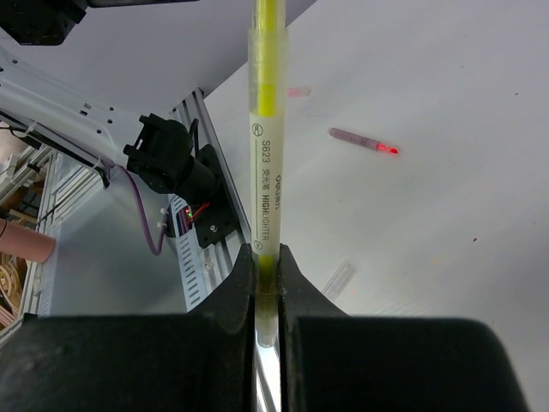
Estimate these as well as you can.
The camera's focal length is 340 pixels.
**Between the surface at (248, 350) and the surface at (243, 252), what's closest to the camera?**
surface at (248, 350)

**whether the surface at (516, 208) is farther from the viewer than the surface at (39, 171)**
No

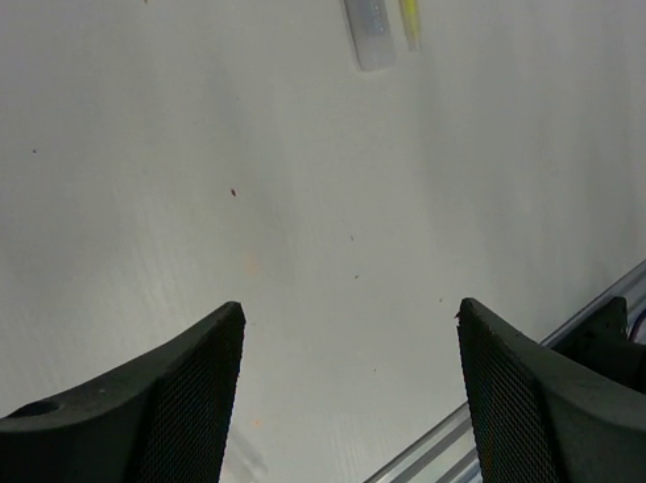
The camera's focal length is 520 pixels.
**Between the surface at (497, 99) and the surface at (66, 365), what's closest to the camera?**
surface at (66, 365)

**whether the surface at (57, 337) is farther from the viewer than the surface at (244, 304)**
No

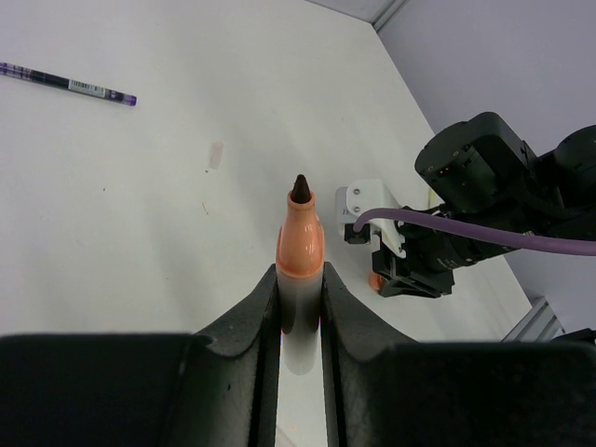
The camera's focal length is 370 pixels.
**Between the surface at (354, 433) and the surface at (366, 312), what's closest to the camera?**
surface at (354, 433)

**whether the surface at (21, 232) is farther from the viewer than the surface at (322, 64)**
No

